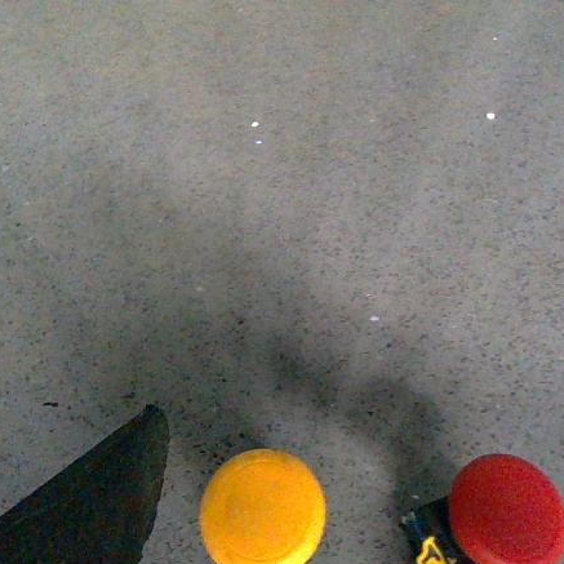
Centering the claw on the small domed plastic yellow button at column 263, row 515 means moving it 2.7 centimetres left and 5.4 centimetres down.
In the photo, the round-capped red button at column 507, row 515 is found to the right of the gripper.
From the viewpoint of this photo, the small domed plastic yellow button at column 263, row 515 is 14.7 centimetres away.
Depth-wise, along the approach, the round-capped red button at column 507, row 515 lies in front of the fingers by 2.8 centimetres.
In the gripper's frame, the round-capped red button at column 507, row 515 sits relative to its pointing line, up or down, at 6.2 centimetres down.
